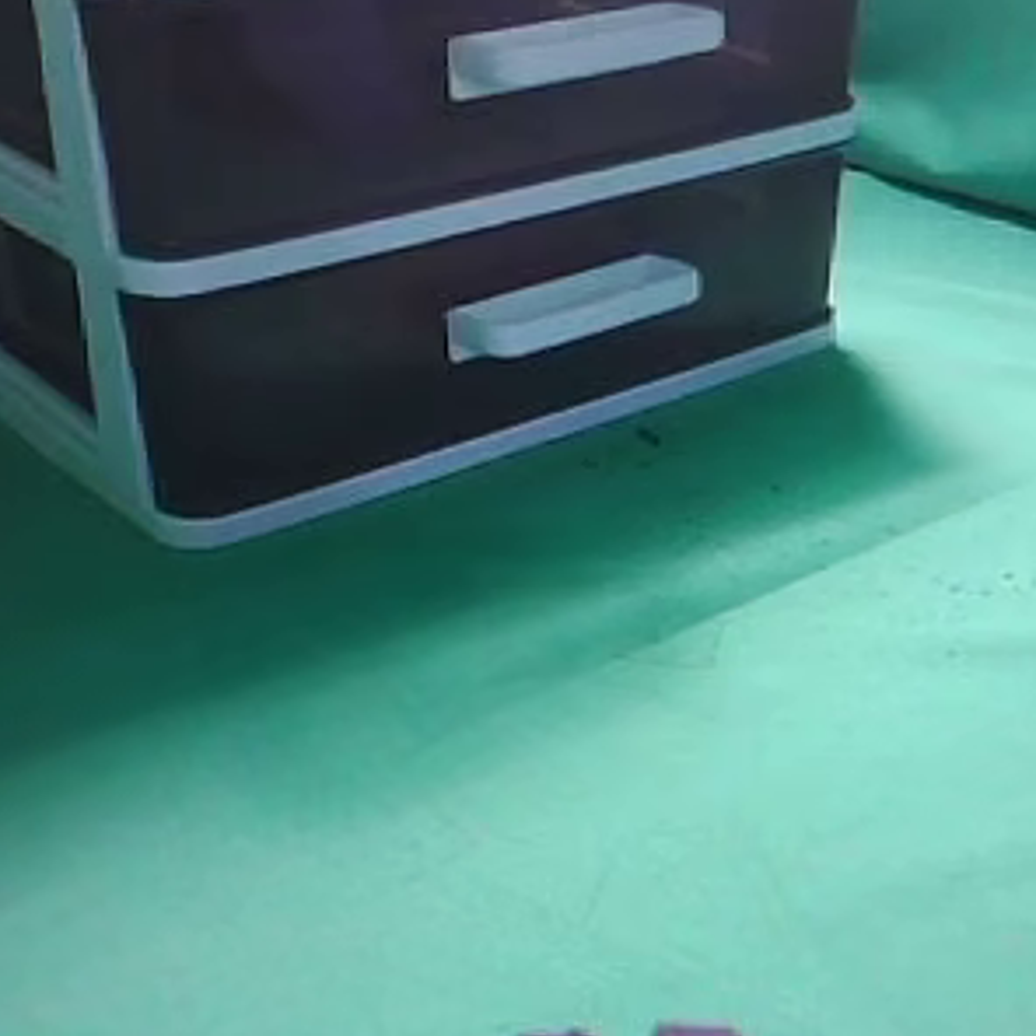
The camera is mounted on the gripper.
the bottom drawer near (295, 383) - width (m) ... 0.078
the bottom drawer near (295, 383) camera range (m) ... 0.621
